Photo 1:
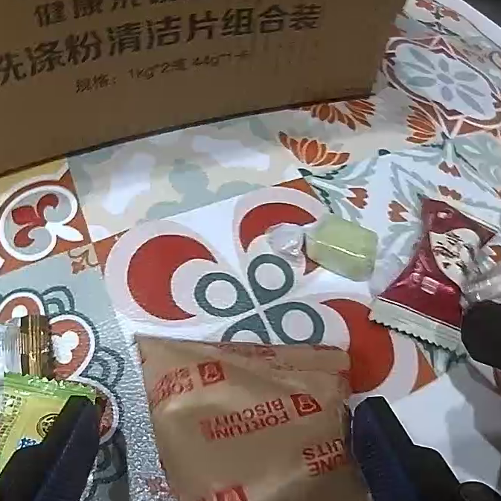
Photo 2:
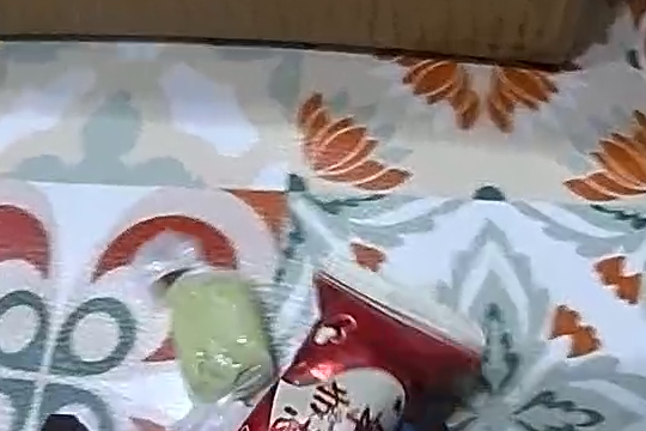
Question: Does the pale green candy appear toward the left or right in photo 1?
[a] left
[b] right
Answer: [b]

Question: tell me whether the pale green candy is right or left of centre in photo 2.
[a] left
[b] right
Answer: [a]

